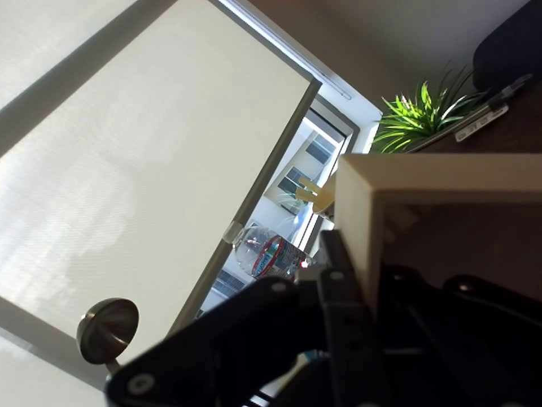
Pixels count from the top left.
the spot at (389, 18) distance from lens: 1.94 meters
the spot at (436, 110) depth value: 1.52 meters
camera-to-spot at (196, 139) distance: 1.38 meters
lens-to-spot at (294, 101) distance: 1.69 meters
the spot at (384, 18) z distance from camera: 1.94 meters
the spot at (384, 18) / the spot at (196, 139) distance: 1.16 meters
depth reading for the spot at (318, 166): 2.11 meters
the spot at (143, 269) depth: 1.14 meters
